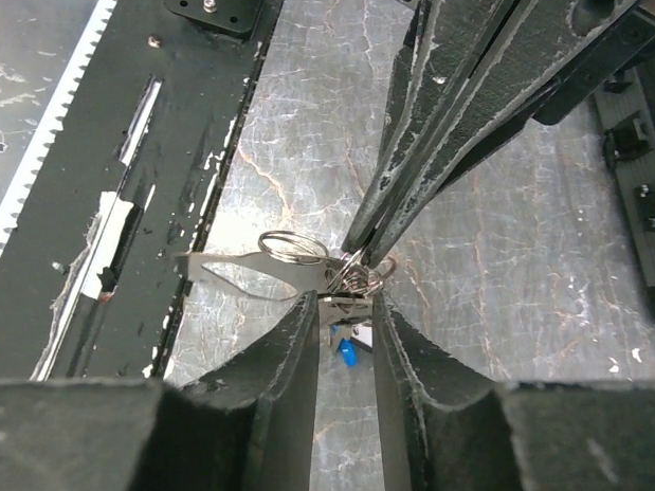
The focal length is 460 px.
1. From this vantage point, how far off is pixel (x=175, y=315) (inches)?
Approx. 12 inches.
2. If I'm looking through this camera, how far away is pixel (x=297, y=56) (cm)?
Approx. 38 centimetres.
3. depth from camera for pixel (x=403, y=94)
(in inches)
Approx. 6 inches.
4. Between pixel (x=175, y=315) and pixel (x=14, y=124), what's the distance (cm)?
Approx. 18 centimetres.
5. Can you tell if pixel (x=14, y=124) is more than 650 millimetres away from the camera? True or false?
False.
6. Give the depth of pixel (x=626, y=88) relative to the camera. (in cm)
Approx. 36 centimetres.
